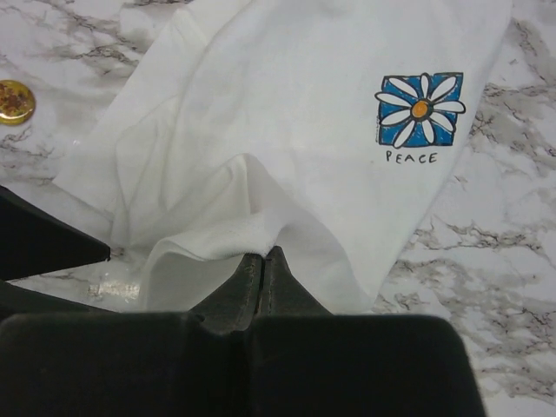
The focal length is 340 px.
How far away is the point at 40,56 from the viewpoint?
337mm

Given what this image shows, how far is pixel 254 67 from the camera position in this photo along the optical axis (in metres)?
0.339

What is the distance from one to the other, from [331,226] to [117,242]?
0.688ft

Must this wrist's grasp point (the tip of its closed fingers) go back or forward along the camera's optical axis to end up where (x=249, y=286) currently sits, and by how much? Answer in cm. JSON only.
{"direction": "back", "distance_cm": 5.0}

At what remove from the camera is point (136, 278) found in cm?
33.2

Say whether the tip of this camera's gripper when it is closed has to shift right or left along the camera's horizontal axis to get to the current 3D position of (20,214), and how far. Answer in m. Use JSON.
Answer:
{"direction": "left", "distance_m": 0.154}

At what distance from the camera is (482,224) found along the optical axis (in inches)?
13.70

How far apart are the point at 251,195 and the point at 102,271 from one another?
7.14 inches

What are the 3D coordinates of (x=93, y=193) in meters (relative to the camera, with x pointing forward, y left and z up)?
(0.332, 0.183, 0.017)

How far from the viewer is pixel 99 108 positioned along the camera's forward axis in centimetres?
33.7

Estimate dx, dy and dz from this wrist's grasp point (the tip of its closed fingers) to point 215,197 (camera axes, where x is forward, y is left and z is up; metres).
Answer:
(0.130, 0.047, 0.030)

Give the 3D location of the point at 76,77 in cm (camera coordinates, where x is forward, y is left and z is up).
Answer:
(33.8, 20.4, 13.3)

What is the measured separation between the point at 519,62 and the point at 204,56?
327mm

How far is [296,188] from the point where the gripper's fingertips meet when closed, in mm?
197

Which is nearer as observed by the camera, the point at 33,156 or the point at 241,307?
the point at 241,307

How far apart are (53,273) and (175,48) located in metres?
0.254

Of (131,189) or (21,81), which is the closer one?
(131,189)

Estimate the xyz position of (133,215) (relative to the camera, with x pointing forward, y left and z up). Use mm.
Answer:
(309, 134, -4)

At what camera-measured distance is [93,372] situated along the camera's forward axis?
31mm

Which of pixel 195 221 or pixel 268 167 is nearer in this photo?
pixel 195 221

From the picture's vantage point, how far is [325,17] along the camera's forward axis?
330 millimetres

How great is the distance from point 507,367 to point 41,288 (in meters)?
0.474

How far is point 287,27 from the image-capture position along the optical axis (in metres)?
0.337

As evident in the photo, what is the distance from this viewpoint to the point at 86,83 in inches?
13.30

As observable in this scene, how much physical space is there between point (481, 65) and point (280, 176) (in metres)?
0.237

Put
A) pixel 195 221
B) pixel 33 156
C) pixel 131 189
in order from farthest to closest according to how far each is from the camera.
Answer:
pixel 33 156, pixel 131 189, pixel 195 221

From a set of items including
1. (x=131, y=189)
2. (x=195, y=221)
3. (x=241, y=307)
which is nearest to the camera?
(x=241, y=307)
